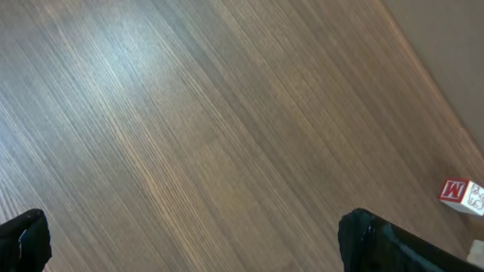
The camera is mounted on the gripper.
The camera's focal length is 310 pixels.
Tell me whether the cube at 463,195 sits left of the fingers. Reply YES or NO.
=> NO
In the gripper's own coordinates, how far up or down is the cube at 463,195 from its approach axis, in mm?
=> 163 mm down.
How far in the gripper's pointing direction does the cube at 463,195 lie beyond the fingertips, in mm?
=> 205 mm forward.
